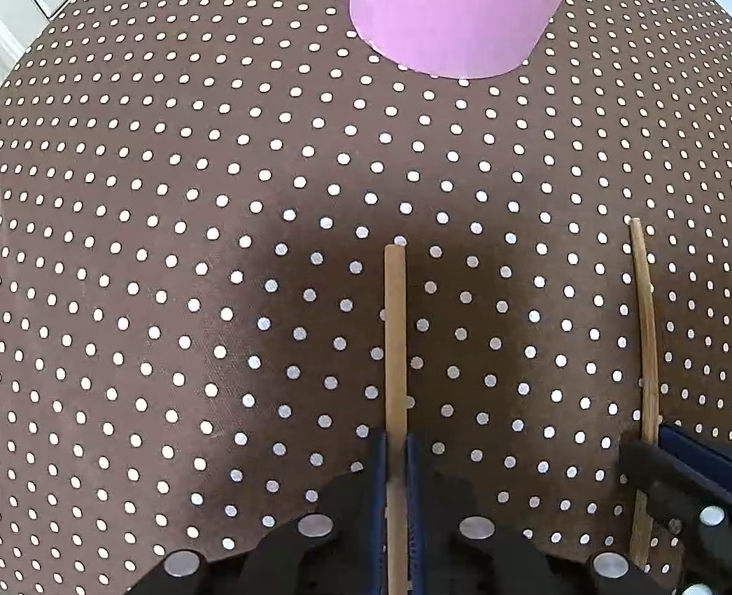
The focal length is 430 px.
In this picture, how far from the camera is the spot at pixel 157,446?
~13.1 cm

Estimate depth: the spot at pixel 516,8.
~12.1 cm

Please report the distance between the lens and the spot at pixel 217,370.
~13.7 cm

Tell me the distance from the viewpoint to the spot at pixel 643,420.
~13.8 cm

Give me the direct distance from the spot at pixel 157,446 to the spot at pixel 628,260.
~19.1 cm

